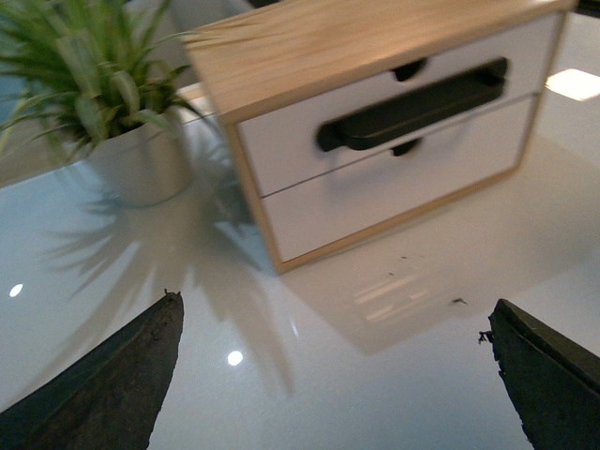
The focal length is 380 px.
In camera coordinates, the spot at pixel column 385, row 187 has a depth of 0.408 m.
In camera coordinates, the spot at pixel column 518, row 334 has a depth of 0.087 m.
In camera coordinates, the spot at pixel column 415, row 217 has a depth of 0.470 m.
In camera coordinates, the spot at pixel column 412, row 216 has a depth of 0.463 m.
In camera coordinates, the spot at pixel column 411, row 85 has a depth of 0.332 m.
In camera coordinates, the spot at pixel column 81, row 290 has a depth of 0.488 m.
